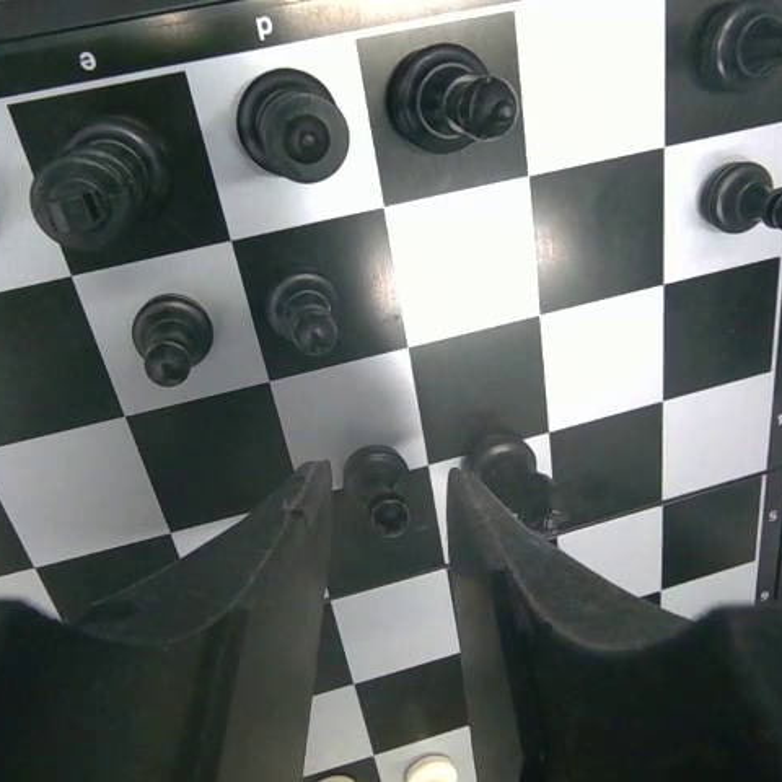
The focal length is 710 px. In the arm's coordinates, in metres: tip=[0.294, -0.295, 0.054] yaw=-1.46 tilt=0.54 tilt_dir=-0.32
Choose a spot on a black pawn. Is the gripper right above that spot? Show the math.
Black pawn: pixel (378, 476)
Spot straight below the gripper: (370, 449)
Offset right in the picture ≈ 0.001 m
Offset up in the picture ≈ -0.005 m
Picture right, in the arm's axes = (cos(yaw), sin(yaw)) = (cos(-1.46), sin(-1.46)) = (0.111, -0.994)
Picture up, in the arm's axes = (-sin(yaw), cos(yaw)) = (0.994, 0.111)
Move = offset right × picture right + offset up × picture up = 0.001 × (0.111, -0.994) + (-0.005) × (0.994, 0.111) = (-0.005, -0.002) m
Target = tip + move = (0.294, -0.295) + (-0.005, -0.002) = (0.289, -0.297) m
Distance to move = √((-0.005)² + (-0.002)²) = 0.005 m
Lined up (within 0.02 m)? 0.005 < 0.02, so yes
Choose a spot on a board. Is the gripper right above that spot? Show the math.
Board: pixel (468, 259)
Spot straight below the gripper: (370, 449)
Offset right in the picture ≈ 0.023 m
Offset up in the picture ≈ 0.043 m
Picture right, in the arm's axes = (cos(yaw), sin(yaw)) = (cos(-1.46), sin(-1.46)) = (0.111, -0.994)
Picture up, in the arm's axes = (-sin(yaw), cos(yaw)) = (0.994, 0.111)
Move = offset right × picture right + offset up × picture up = 0.023 × (0.111, -0.994) + 0.043 × (0.994, 0.111) = (0.045, -0.018) m
Target = tip + move = (0.294, -0.295) + (0.045, -0.018) = (0.339, -0.313) m
Distance to move = √(0.045² + (-0.018)²) = 0.048 m
Lined up (within 0.02 m)? 0.048 ≥ 0.02, so no
